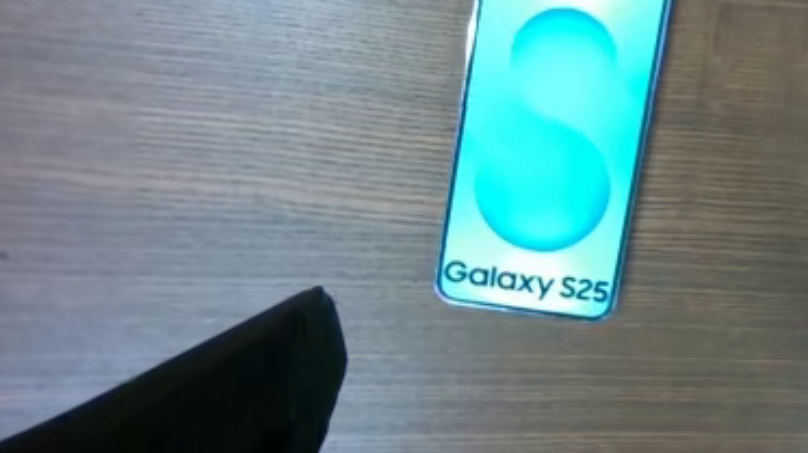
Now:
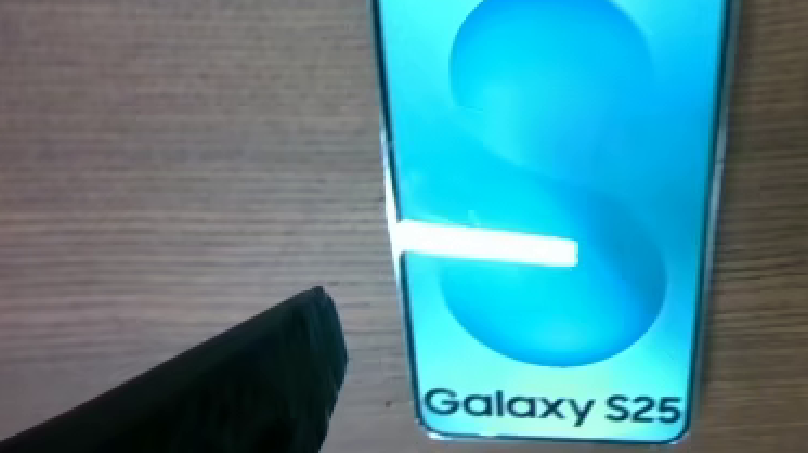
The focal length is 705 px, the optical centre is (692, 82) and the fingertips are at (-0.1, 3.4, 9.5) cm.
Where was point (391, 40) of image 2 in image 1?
[481, 33]
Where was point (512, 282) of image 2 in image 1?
[518, 190]
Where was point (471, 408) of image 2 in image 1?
[474, 279]
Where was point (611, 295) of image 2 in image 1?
[576, 203]
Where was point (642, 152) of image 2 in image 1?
[606, 112]
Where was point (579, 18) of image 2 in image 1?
[584, 31]
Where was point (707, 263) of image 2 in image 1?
[635, 188]
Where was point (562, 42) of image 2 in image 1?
[574, 44]
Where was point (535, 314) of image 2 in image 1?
[528, 213]
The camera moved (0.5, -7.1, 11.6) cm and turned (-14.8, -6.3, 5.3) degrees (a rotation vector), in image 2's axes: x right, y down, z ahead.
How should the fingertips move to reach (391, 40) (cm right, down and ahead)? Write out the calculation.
In image 1: (481, 33)
Lens distortion: small
With the camera's turn undone = (481, 33) rotated by (14.8, 6.3, -5.3) degrees = (543, -136)
Disparity in y = -136 − 40 = -176 px
Pixels from centre = -136 − 82 = -218 px
Depth = (focal length × move down − pixels from centre × move ahead) / disparity = (705 × (-7.1) − (-218) × 11.6) / (-176) = (-5005.5 − (-2528.8)) / (-176) = -2476.7 / (-176) = 14.1 cm
Right of the camera = (x − centre x) × depth / focal length = (391 − 692) × 14.1 / 705 = -6.0 cm
Down from the camera = (y − centre y) × depth / focal length = (40 − 82) × 14.1 / 705 = -0.8 cm
Offset = (right, down, depth) − fingertips = (-6.0, -0.8, 14.1) − (-0.1, 3.4, 9.5) = (-5.9, -4.2, 4.6) cm
Between the fingers? no
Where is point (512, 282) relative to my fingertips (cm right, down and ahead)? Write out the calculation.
In image 1: (518, 190)
Lens distortion: small
With the camera's turn undone = (518, 190) rotated by (14.8, 6.3, -5.3) degrees = (602, 18)
Disparity in y = 18 − 282 = -264 px
Pixels from centre = 18 − 82 = -64 px
Depth = (focal length × move down − pixels from centre × move ahead) / disparity = (705 × (-7.1) − (-64) × 11.6) / (-264) = (-5005.5 − (-742.4)) / (-264) = -4263.1 / (-264) = 16.1 cm
Right of the camera = (x − centre x) × depth / focal length = (512 − 692) × 16.1 / 705 = -4.1 cm
Down from the camera = (y − centre y) × depth / focal length = (282 − 82) × 16.1 / 705 = 4.6 cm
Offset = (right, down, depth) − fingertips = (-4.1, 4.6, 16.1) − (-0.1, 3.4, 9.5) = (-4.0, 1.2, 6.6) cm
Between the fingers? no
